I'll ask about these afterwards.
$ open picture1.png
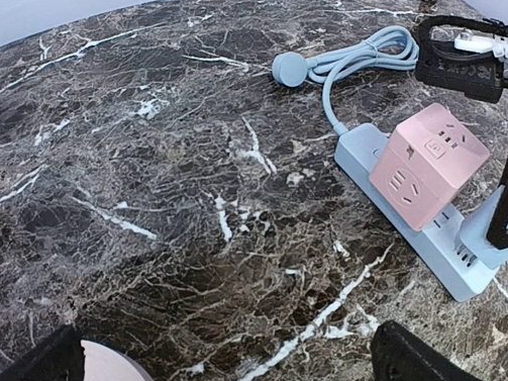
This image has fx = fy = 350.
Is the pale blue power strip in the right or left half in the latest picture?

right

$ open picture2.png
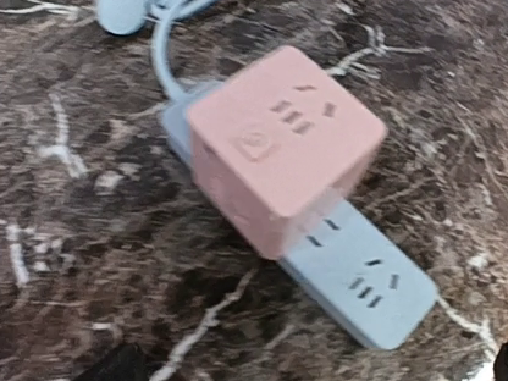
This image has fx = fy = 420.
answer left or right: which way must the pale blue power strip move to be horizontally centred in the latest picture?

left

